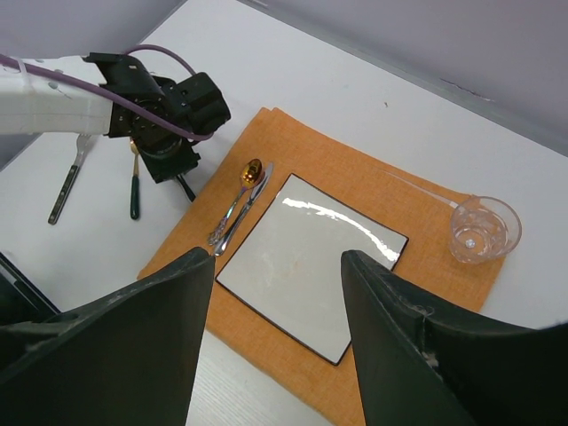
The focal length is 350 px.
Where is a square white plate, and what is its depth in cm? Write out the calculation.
Position in the image: (285, 270)
Opposite edges: (275, 324), (343, 205)
Span in the image = √((343 − 275)² + (324 − 205)²) = 137 px
Real span ≈ 21.4 cm
Depth = focal length × real span / span in the image = 350 × 21.4 / 137 = 54.7 cm
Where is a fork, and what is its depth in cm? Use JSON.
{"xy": [82, 145], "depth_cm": 65.3}
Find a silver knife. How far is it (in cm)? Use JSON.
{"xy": [219, 248], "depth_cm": 55.8}
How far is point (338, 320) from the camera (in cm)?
50.1
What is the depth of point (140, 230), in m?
0.59
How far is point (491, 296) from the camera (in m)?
0.50
